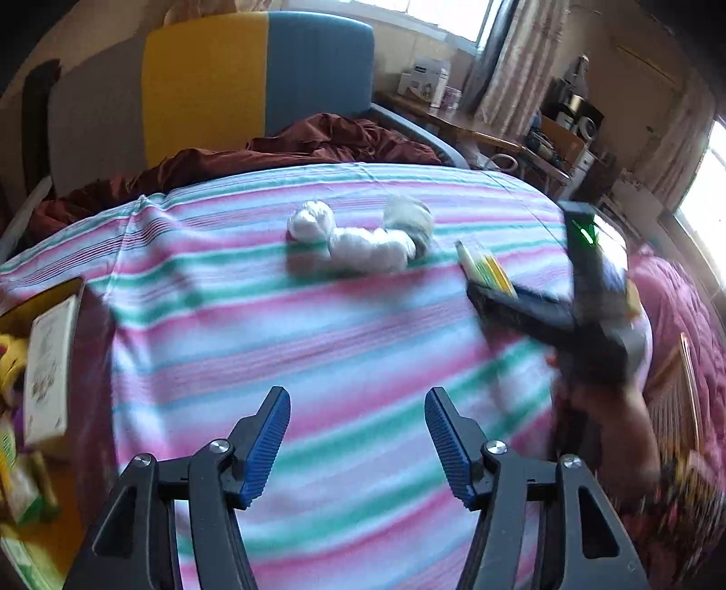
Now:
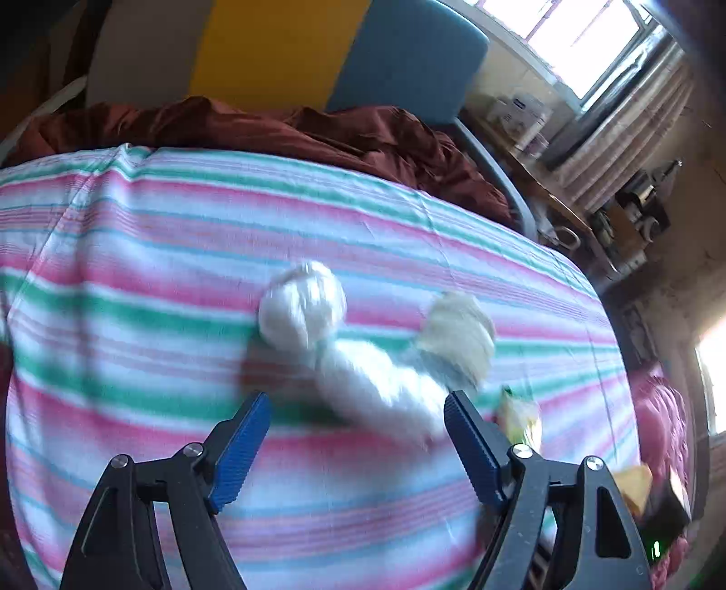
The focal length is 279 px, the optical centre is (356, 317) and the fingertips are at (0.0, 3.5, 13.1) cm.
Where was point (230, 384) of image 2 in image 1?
[283, 272]
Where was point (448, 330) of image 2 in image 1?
[395, 211]
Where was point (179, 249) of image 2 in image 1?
[223, 227]
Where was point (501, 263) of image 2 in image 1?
[434, 186]
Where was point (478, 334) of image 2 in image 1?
[413, 209]
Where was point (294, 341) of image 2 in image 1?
[312, 232]
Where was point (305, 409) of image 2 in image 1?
[329, 273]
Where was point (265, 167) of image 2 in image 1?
[253, 178]
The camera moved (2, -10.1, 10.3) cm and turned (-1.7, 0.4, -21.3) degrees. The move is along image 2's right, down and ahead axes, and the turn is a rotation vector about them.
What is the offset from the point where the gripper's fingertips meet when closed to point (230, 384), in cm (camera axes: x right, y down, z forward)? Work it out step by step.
In image 1: (283, 272)
Lens distortion: too large to triangulate
Depth ≈ 13.0 cm
Right of the camera ≈ -6.5 cm
Down from the camera ≈ 3.5 cm
Offset = (right, down, depth) - fingertips = (-6.5, 3.5, 13.0) - (0.0, 3.5, 13.1) = (-6.5, 0.0, -0.1) cm
Between the fingers? no
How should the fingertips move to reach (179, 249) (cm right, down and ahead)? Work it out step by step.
In image 1: (223, 227)
Lens distortion: too large to triangulate
Depth ≈ 15.0 cm
Right of the camera ≈ -11.4 cm
Down from the camera ≈ -4.3 cm
Offset = (right, down, depth) - fingertips = (-11.4, -4.3, 15.0) - (0.0, 3.5, 13.1) = (-11.4, -7.8, 1.9) cm
Between the fingers? no
